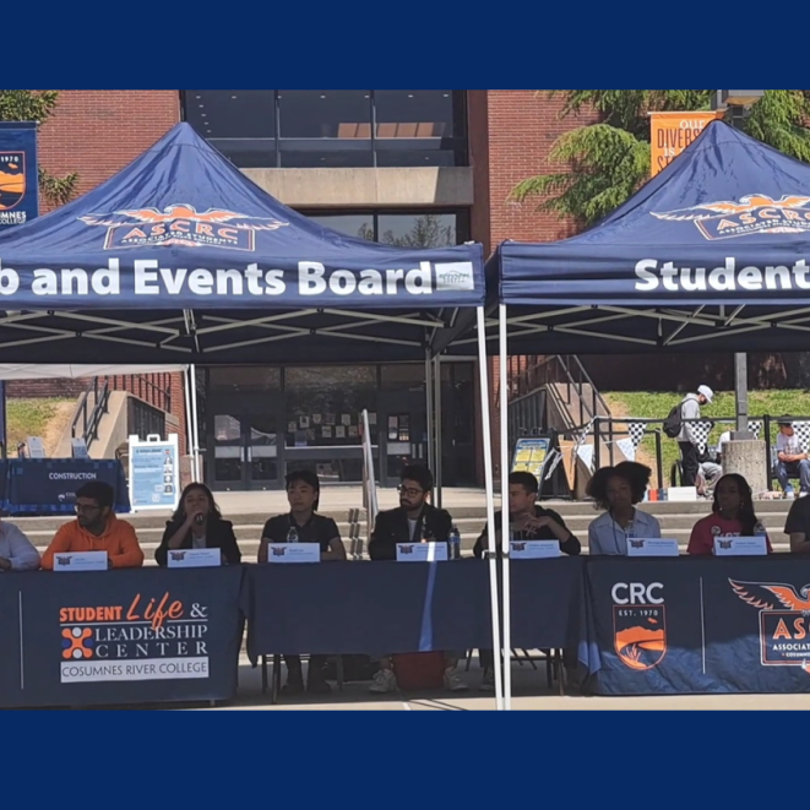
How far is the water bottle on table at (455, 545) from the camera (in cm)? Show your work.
Opposite edges: (453, 527), (456, 559)
Actual size ≈ 23.1 cm
Apparent size = √((456 − 453)² + (559 − 527)²) = 32 px
Focal length ≈ 1350 px
Distance from the camera = focal length × actual size / apparent size = 1350 × 23.1 / 32 = 974.5 cm
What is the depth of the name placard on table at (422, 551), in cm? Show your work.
Opposite edges: (395, 552), (448, 552)
Actual size ≈ 35.6 cm
Apparent size = 448 − 395 = 53 px
Distance from the camera = focal length × actual size / apparent size = 1350 × 35.6 / 53 = 906.8 cm
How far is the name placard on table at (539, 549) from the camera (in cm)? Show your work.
Opposite edges: (509, 550), (560, 549)
Actual size ≈ 35.2 cm
Apparent size = √((560 − 509)² + (550 − 549)²) = 51 px
Distance from the camera = focal length × actual size / apparent size = 1350 × 35.2 / 51 = 931.8 cm
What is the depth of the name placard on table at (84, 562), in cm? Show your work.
Opposite edges: (53, 562), (108, 560)
Actual size ≈ 36.2 cm
Apparent size = √((108 − 53)² + (562 − 560)²) = 55 px
Distance from the camera = focal length × actual size / apparent size = 1350 × 36.2 / 55 = 888.5 cm
